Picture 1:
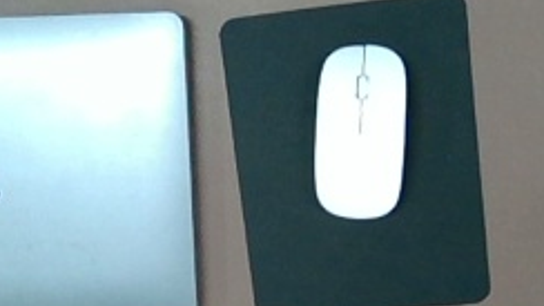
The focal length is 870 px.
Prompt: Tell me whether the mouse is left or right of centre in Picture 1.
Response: right

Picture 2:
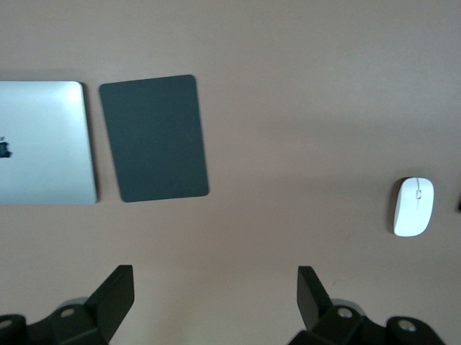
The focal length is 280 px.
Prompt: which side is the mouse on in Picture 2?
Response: right

